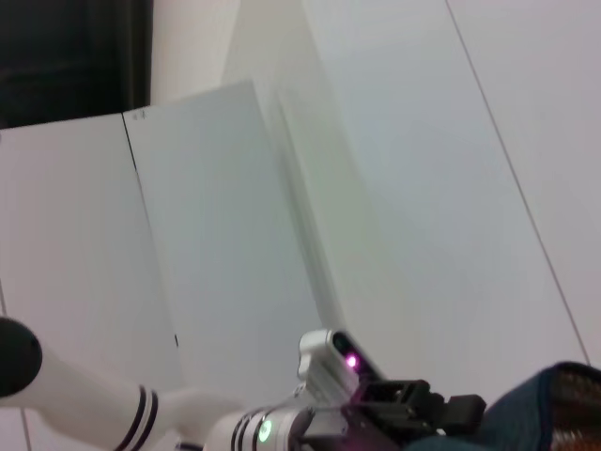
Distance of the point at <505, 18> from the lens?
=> It's 0.68 m away.
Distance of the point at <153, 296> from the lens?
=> It's 1.48 m away.
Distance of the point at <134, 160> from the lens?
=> It's 1.56 m away.
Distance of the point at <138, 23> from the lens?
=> It's 3.48 m away.
